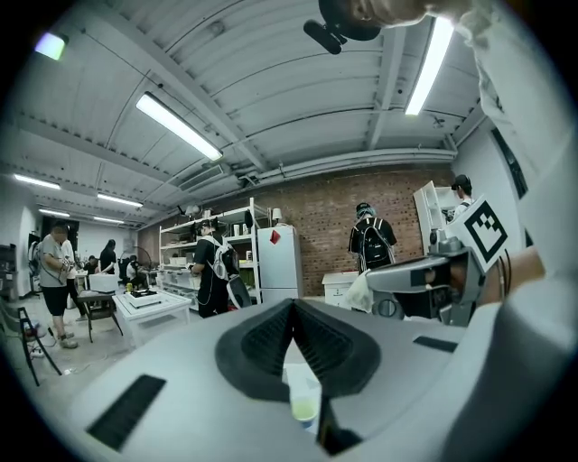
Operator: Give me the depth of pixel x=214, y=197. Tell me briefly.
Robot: Pixel x=214, y=197 is at a depth of 9.6 ft.
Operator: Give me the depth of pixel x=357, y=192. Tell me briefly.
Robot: Pixel x=357, y=192 is at a depth of 7.1 ft.
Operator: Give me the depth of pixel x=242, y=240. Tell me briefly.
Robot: Pixel x=242, y=240 is at a depth of 7.3 ft.
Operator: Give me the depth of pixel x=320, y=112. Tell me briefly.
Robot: Pixel x=320, y=112 is at a depth of 4.7 ft.
